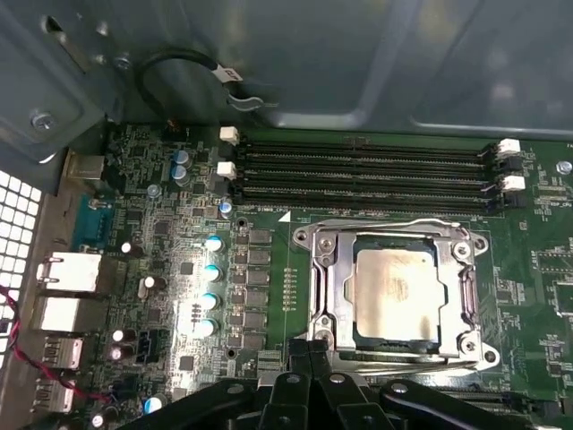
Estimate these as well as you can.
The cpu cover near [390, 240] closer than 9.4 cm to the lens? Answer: No.
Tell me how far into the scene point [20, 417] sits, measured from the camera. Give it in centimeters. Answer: 14.6 cm.
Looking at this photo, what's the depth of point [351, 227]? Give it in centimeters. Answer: 18.4 cm.
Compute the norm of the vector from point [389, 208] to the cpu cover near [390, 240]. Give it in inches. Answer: 0.7 in.
